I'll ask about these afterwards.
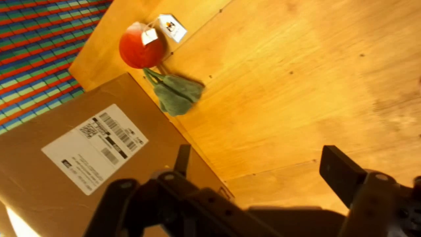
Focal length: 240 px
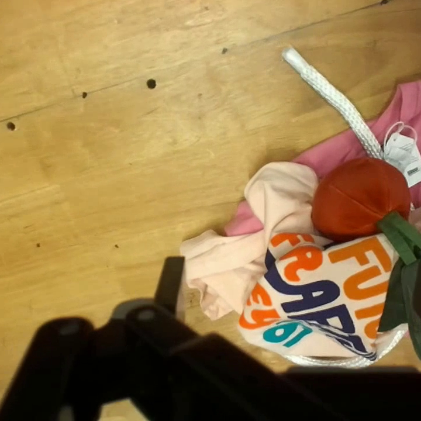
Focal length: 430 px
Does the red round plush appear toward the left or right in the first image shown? left
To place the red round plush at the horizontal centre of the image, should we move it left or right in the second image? left
